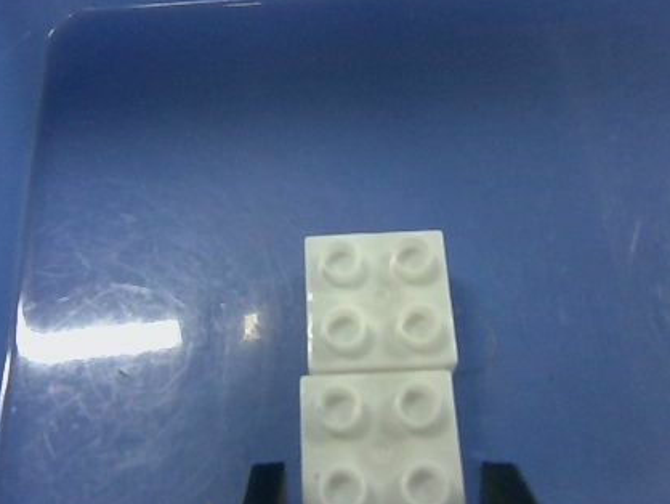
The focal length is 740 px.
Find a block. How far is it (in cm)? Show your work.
Pixel: (380, 312)
Endpoints: (306, 305), (449, 300)
Size in the image = √((449 - 306)² + (305 - 300)²) = 143 px
Physical size ≈ 3.1 cm
Depth = focal length · physical size / size in the image = 740 · 3.1 / 143 = 16.0 cm
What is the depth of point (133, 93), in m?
0.217
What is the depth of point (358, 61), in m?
0.220
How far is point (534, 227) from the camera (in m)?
0.194
